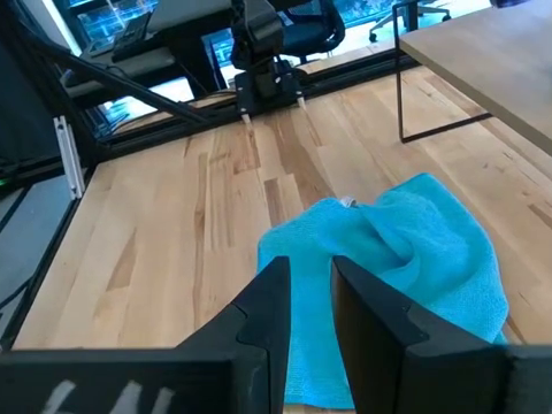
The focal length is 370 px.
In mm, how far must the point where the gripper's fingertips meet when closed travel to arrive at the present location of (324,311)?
249

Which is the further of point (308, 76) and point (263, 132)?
point (308, 76)

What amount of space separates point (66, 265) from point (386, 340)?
53.9cm

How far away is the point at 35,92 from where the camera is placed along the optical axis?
63.3 centimetres

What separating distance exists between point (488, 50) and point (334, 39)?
2317mm

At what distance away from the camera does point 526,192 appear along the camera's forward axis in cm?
39.3

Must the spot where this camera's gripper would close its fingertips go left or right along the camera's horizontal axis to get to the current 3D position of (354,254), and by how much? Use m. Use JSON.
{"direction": "right", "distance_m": 0.062}

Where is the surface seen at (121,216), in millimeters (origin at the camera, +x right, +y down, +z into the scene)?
(-232, 15, 561)

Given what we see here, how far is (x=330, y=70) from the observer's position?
729 mm

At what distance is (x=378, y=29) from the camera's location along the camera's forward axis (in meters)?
3.166

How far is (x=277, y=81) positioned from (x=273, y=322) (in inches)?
26.42

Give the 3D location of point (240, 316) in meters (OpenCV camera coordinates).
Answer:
(-0.006, 0.020, 0.068)

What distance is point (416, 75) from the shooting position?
665 mm

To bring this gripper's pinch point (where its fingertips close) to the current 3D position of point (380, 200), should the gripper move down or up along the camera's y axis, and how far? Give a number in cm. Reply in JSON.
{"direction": "up", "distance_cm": 2.6}

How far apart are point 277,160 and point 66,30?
11.025ft

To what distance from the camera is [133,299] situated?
1.393 feet

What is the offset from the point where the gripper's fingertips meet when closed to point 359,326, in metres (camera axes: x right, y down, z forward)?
(0.006, 0.007, -0.030)

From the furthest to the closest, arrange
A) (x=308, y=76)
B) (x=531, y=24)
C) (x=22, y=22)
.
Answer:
1. (x=308, y=76)
2. (x=22, y=22)
3. (x=531, y=24)

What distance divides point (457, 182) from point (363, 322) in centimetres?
40.7

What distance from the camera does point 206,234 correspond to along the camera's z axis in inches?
18.86

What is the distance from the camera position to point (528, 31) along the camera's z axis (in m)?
0.353

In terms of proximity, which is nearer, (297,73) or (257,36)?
(257,36)

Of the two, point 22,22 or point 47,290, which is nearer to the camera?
point 47,290

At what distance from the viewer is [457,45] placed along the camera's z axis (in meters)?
0.370

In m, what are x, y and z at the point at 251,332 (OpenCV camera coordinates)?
(-0.004, 0.021, 0.062)

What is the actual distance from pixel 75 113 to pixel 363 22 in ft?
10.320

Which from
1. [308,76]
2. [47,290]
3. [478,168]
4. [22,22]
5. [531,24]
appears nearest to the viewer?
[531,24]
